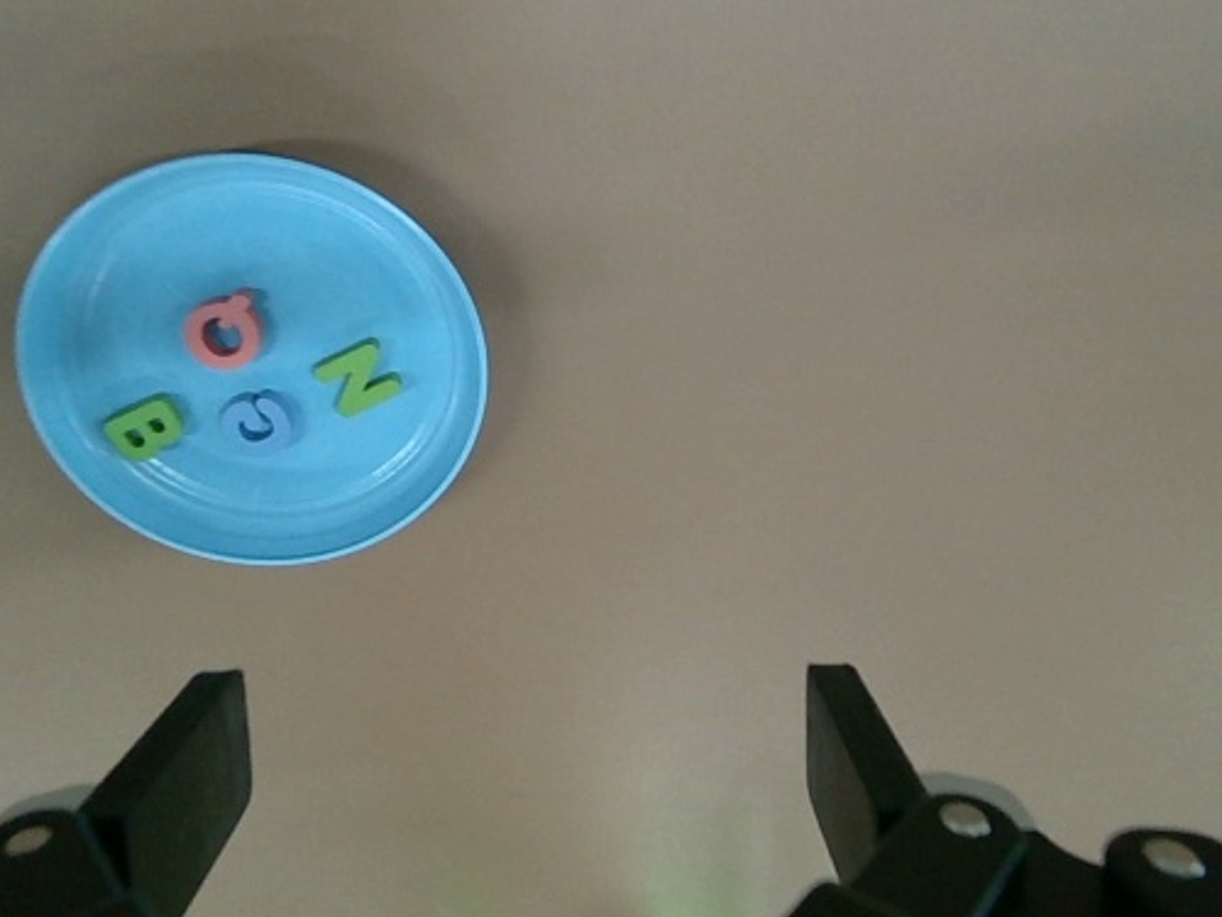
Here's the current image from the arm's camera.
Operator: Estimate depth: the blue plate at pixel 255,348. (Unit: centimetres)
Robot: The blue plate at pixel 255,348 sits about 42.1cm away.
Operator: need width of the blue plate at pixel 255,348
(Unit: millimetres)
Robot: Maybe 196mm.
